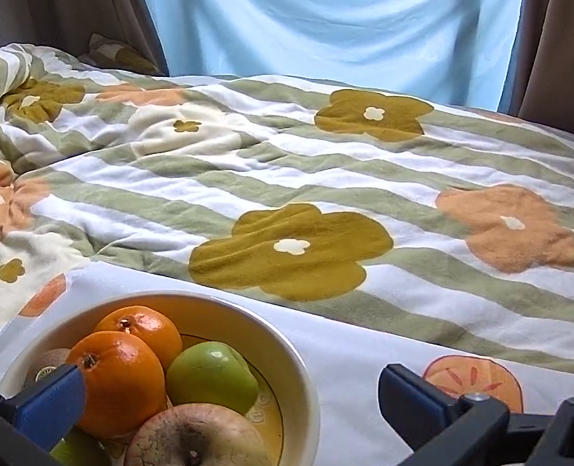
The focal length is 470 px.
Looking at this photo, is pixel x=505, y=302 farther from the camera than pixel x=20, y=365? Format: JSON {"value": true}
Distance of pixel x=221, y=173 from the lens? Answer in inches. Format: JSON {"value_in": 36.3}
I'm trying to tell which is farther from the camera, pixel x=283, y=450 or pixel x=562, y=418. Format: JSON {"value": "pixel x=283, y=450"}
is the camera less than 31 in away from pixel x=73, y=69
Format: JSON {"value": false}
How far away does pixel x=299, y=15 sit from the point where this was shot? Answer in inches. Format: JSON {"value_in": 56.6}
Compute the norm of the vector from pixel x=283, y=450 to pixel x=299, y=15. Answer in inches. Format: JSON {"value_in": 56.9}
how far is pixel x=73, y=69 from pixel x=562, y=418 in real life
Answer in inches. Format: JSON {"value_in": 59.5}
